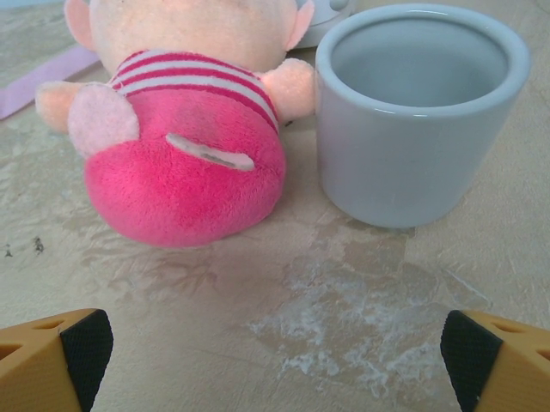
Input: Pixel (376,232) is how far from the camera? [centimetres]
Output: about 16.4 cm
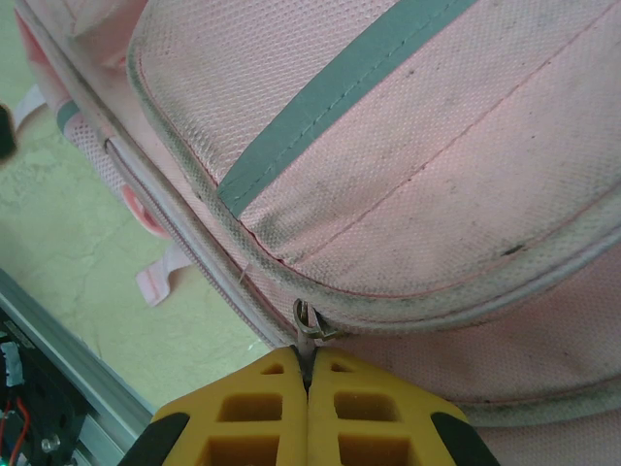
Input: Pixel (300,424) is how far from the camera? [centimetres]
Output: about 6.1 cm
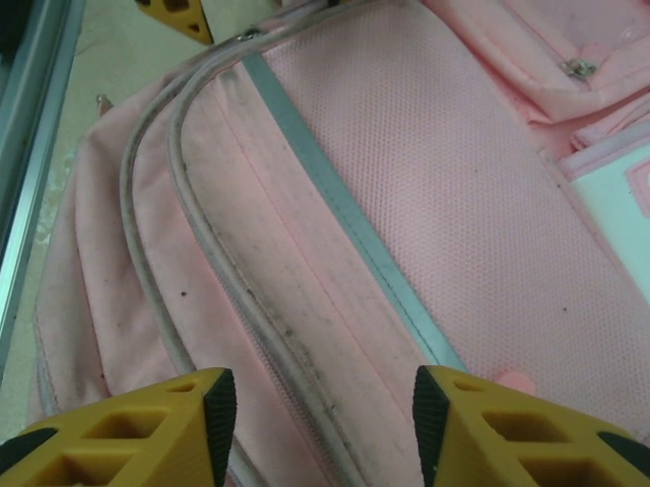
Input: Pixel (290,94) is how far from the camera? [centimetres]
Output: about 16.9 cm
